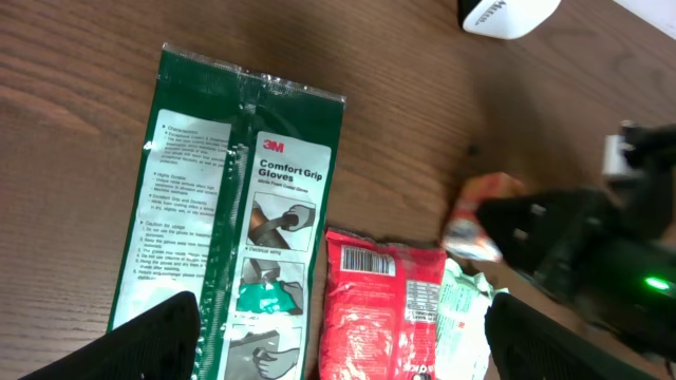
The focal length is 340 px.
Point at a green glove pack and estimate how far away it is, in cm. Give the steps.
Location: (243, 135)
Edge pixels: (134, 202), (321, 238)
Size in pixels = √((321 - 134)² + (238 - 202)²) = 190 px
True size ≈ 13.5 cm
Distance from the camera = focal length × true size / size in pixels = 340 × 13.5 / 190 = 24.2 cm
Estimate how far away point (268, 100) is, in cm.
26.4
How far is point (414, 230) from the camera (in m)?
0.318
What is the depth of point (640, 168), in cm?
21.1
